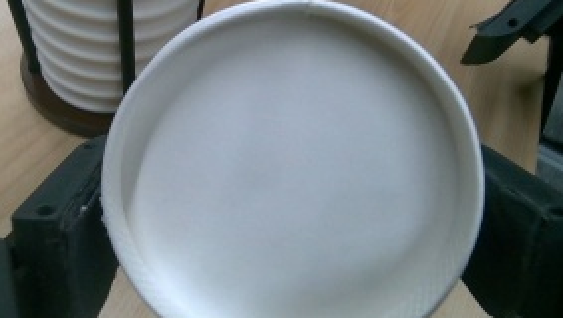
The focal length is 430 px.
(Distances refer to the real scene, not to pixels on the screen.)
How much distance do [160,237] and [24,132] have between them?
0.189 metres

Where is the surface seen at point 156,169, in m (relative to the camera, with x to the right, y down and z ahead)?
(-0.021, 0.002, 0.071)

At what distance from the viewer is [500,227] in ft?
0.257

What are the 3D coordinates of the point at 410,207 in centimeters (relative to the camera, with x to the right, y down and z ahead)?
(2.1, 0.8, 7.4)

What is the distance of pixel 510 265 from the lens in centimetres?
7.7

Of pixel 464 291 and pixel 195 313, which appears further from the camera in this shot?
pixel 464 291

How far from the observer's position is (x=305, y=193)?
7.3cm

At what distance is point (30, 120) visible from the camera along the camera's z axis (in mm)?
223

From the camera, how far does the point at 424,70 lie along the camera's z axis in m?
0.068

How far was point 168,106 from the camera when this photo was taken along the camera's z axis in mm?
68

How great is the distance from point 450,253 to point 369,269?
13 millimetres

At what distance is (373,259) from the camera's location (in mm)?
74

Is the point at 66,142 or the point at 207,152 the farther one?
the point at 66,142

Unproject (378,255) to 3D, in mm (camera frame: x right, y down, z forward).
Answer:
(16, 16, 74)

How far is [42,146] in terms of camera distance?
216 mm

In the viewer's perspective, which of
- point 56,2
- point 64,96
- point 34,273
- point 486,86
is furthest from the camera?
point 486,86

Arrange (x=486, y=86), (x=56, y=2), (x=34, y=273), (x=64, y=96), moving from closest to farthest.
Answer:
(x=34, y=273)
(x=56, y=2)
(x=64, y=96)
(x=486, y=86)

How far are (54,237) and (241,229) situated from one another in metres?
0.030

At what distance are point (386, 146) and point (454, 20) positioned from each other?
0.370 meters

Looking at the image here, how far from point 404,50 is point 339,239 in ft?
0.105

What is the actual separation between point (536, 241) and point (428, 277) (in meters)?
0.017

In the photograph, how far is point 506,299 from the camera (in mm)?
77

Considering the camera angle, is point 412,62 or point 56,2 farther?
point 56,2
